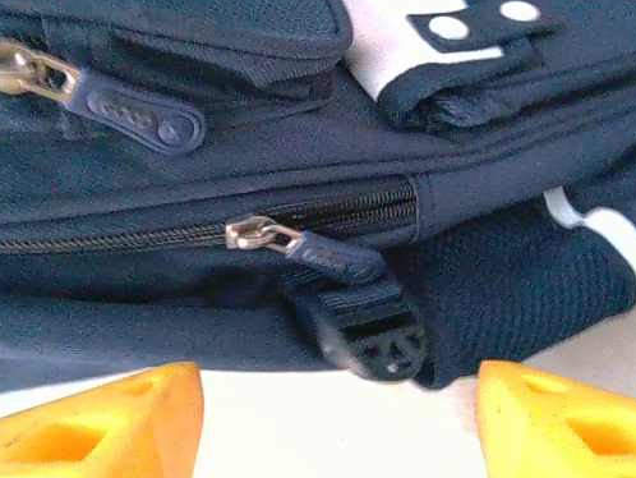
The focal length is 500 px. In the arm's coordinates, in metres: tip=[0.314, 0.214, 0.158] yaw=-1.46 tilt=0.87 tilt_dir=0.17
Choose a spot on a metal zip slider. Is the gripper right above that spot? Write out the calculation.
Metal zip slider: pixel (167, 125)
Spot straight below the gripper: (361, 408)
Error right in the picture ≈ -0.041 m
Error up in the picture ≈ 0.059 m
Picture right, in the arm's axes = (cos(yaw), sin(yaw)) = (cos(-1.46), sin(-1.46)) = (0.111, -0.994)
Picture up, in the arm's axes = (-sin(yaw), cos(yaw)) = (0.994, 0.111)
Move = error right × picture right + error up × picture up = -0.041 × (0.111, -0.994) + 0.059 × (0.994, 0.111) = (0.054, 0.047) m
Target = tip + move = (0.314, 0.214) + (0.054, 0.047) = (0.368, 0.261) m
Length of the move = √(0.054² + 0.047²) = 0.072 m
Lined up (within 0.02 m)? 0.072 ≥ 0.02, so no
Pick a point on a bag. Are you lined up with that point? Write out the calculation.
Bag: pixel (265, 128)
Spot straight below the gripper: (361, 408)
Error right in the picture ≈ -0.021 m
Error up in the picture ≈ 0.070 m
Picture right, in the arm's axes = (cos(yaw), sin(yaw)) = (cos(-1.46), sin(-1.46)) = (0.111, -0.994)
Picture up, in the arm's axes = (-sin(yaw), cos(yaw)) = (0.994, 0.111)
Move = error right × picture right + error up × picture up = -0.021 × (0.111, -0.994) + 0.070 × (0.994, 0.111) = (0.067, 0.029) m
Target = tip + move = (0.314, 0.214) + (0.067, 0.029) = (0.381, 0.243) m
Length of the move = √(0.067² + 0.029²) = 0.073 m
Lined up (within 0.02 m)? 0.073 ≥ 0.02, so no
